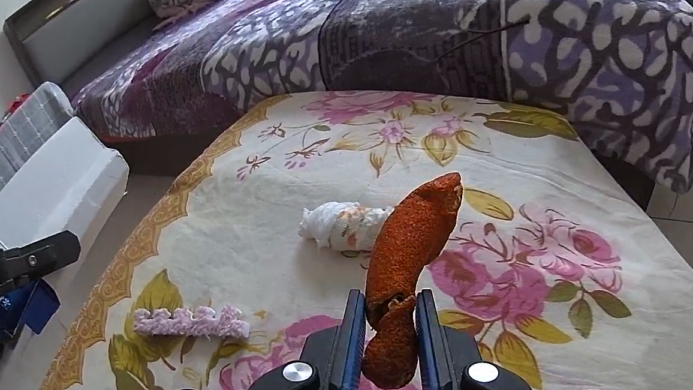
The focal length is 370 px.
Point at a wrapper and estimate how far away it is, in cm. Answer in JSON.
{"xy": [336, 228], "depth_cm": 28.8}
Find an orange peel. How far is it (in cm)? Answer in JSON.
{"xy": [408, 252], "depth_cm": 11.9}
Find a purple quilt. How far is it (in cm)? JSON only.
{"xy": [453, 12], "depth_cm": 41.3}
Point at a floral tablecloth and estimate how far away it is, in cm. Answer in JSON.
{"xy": [573, 330], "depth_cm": 21.0}
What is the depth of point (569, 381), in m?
0.190
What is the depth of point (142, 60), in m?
0.897
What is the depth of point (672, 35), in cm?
30.2
